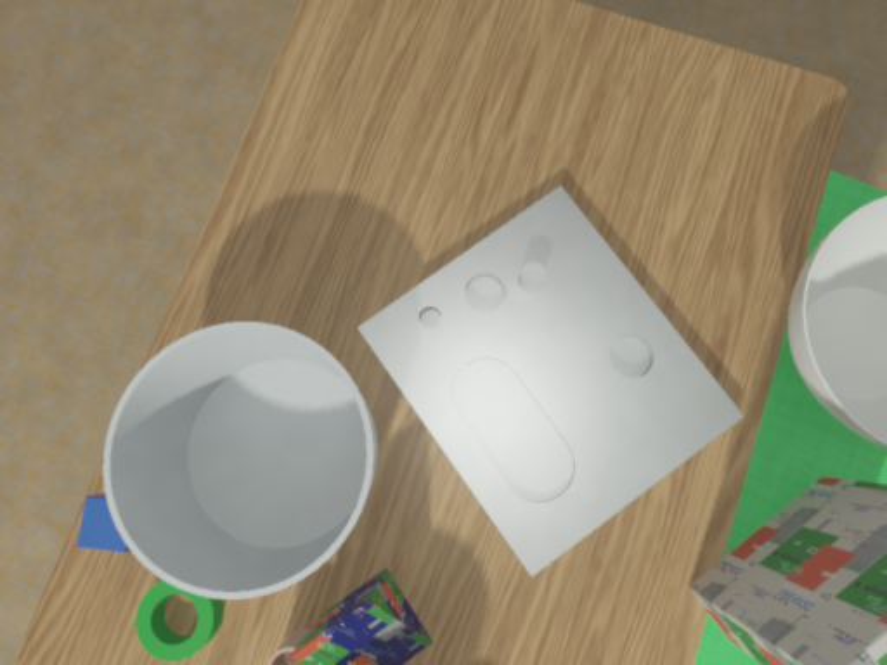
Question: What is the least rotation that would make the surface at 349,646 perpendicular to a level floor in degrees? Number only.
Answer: 34

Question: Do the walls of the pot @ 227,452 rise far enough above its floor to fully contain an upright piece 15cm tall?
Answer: No

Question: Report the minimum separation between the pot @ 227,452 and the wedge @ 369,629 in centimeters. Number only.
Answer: 3

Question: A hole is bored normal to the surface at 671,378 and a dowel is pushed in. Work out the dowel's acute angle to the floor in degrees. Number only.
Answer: 90

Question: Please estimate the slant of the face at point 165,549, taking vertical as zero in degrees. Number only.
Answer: 6

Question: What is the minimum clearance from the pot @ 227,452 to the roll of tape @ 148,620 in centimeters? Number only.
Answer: 3

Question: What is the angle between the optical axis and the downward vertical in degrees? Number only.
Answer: 9

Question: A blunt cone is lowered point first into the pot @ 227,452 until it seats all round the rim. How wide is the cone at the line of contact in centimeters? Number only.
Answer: 15

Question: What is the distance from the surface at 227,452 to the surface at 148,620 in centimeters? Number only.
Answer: 12

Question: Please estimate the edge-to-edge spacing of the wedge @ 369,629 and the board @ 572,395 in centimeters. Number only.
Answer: 8

